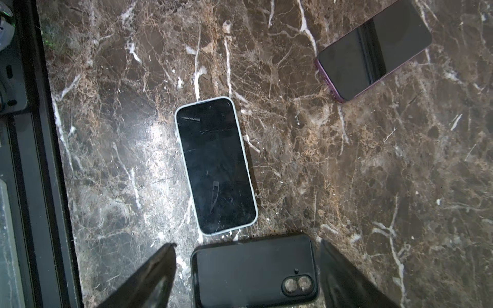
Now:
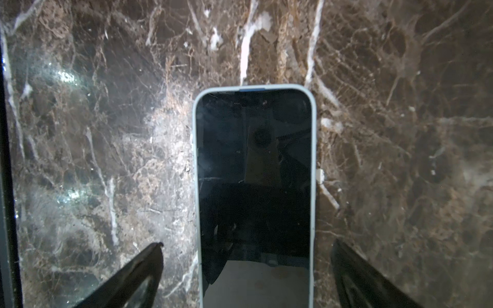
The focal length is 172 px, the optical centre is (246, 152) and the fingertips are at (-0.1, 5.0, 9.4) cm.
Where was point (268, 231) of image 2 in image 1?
[225, 170]
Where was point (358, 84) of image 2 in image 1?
[254, 90]
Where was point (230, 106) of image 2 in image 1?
[193, 112]
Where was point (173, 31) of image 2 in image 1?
[157, 82]
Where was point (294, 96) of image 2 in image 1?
[223, 101]
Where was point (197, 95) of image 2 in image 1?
[175, 111]
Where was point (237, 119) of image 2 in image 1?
[198, 118]
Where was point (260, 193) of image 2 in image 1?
[216, 151]
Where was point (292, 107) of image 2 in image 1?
[223, 106]
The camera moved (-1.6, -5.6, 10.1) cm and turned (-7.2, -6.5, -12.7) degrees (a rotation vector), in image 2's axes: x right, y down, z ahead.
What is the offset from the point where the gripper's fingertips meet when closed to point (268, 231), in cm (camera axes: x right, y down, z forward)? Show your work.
In image 1: (225, 170)
Lens distortion: small
Corrected for the turn = (225, 170) rotated by (7.2, 6.5, 12.7) degrees = (244, 146)
Disparity in y = 146 - 231 = -85 px
Pixels from centre = 146 - 152 = -6 px
Depth = (focal length · move down - pixels from centre · move ahead) / disparity = (172 · (-5.6) - (-6) · 10.1) / (-85) = (-963.2 - (-60.6)) / (-85) = -902.6 / (-85) = 10.6 cm
Right of the camera ≈ 1.4 cm
Down from the camera ≈ 4.6 cm
From the fingertips = (right, down, depth) - fingertips = (1.4, 4.6, 10.6) - (-0.1, 5.0, 9.4) = (1.5, -0.4, 1.2) cm
If I closed now, would that point be between the fingertips? maybe
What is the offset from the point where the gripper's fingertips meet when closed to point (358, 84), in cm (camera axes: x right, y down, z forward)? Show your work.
In image 1: (254, 90)
Lens distortion: small
Corrected for the turn = (254, 90) rotated by (7.2, 6.5, 12.7) degrees = (292, 69)
Disparity in x = 292 - 358 = -66 px
Pixels from centre = 292 - 246 = 46 px
Depth = (focal length · move right - pixels from centre · move ahead) / disparity = (172 · (-1.6) - 46 · 10.1) / (-66) = (-275.2 - 464.6) / (-66) = -739.8 / (-66) = 11.2 cm
Right of the camera ≈ 7.3 cm
Down from the camera ≈ -4.2 cm
From the fingertips = (right, down, depth) - fingertips = (7.3, -4.2, 11.2) - (-0.1, 5.0, 9.4) = (7.4, -9.2, 1.8) cm
If I closed now, would that point be between the fingertips? no
